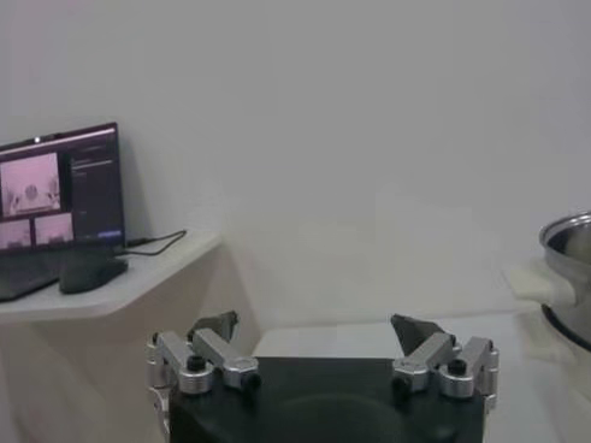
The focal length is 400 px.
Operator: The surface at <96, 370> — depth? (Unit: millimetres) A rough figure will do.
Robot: 950 millimeters.
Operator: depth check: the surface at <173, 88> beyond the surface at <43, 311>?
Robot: Yes.
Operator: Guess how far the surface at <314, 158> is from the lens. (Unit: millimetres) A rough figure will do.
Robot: 734 millimeters.
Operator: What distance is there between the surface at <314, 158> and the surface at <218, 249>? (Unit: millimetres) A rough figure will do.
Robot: 273 millimeters.
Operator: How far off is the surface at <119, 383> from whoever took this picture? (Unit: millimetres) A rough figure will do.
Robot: 941 millimeters.
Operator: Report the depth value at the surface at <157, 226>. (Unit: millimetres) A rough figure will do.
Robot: 841 millimeters.
